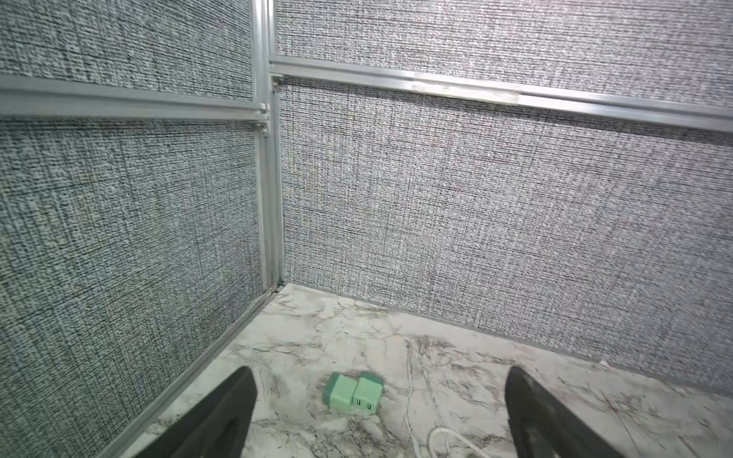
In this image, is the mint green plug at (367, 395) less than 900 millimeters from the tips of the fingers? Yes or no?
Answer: yes
